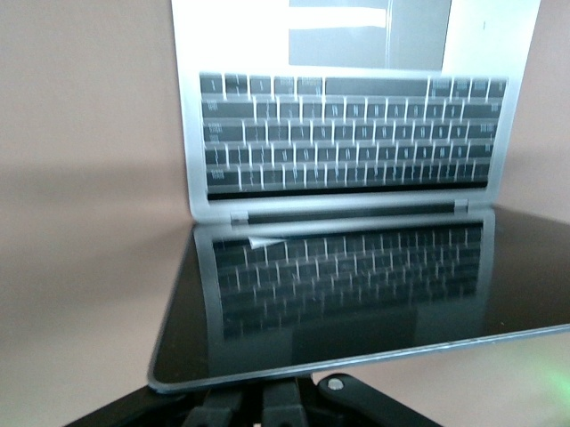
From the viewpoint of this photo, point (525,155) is 34.8 centimetres away.
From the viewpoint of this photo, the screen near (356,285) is 18.0 centimetres away.
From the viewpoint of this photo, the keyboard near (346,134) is 30.0 centimetres away.
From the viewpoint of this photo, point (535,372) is 47.7 centimetres away.
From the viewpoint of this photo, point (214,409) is 9.3 centimetres away.
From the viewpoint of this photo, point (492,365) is 45.3 centimetres away.
